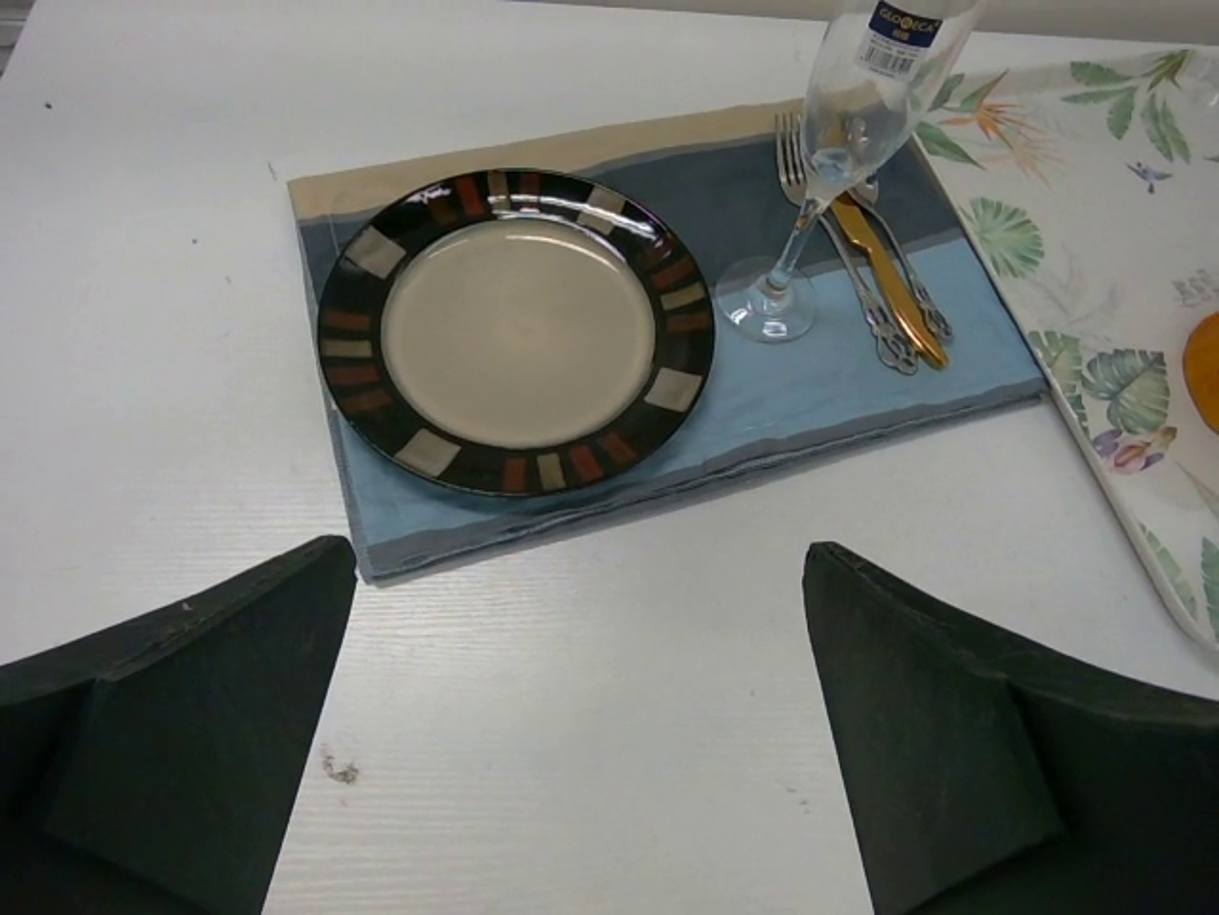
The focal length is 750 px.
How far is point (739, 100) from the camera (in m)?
0.542
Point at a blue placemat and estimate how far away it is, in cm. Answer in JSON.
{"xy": [789, 401], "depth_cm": 42.9}
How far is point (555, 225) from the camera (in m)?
0.459
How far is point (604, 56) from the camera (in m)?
0.548
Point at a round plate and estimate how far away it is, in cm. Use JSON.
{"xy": [519, 323], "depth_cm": 43.2}
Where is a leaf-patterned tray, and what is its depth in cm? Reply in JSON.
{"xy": [1077, 170], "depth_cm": 53.3}
